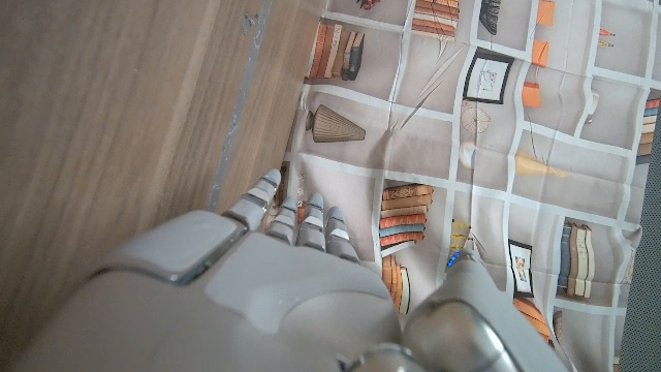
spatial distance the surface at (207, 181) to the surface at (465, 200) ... 49.2 cm
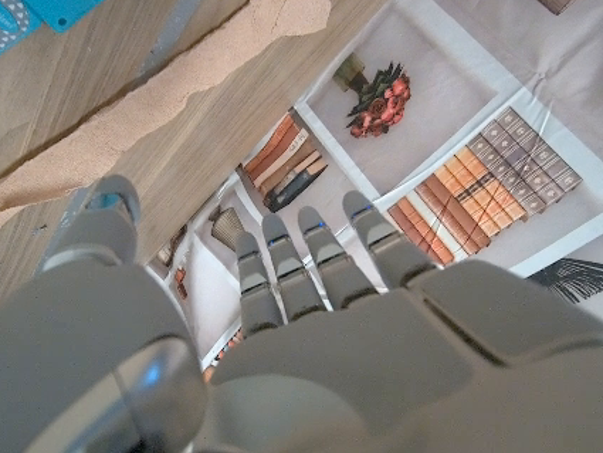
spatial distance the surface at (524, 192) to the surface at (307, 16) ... 30.5 cm
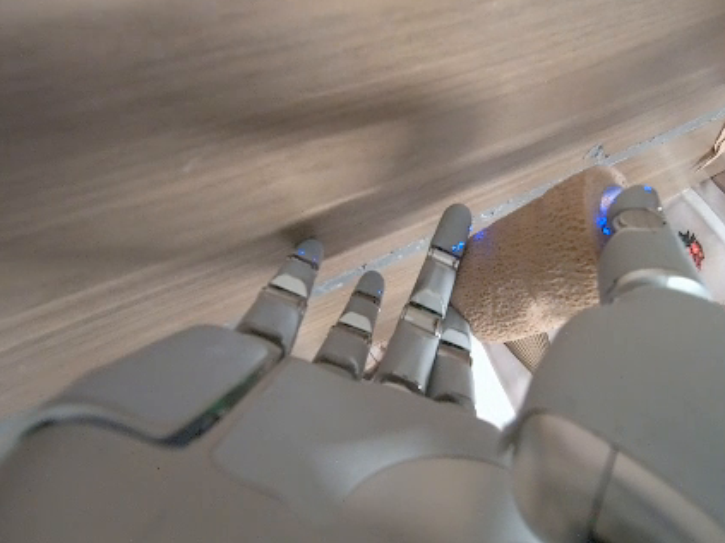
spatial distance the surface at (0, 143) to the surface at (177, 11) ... 4.9 cm
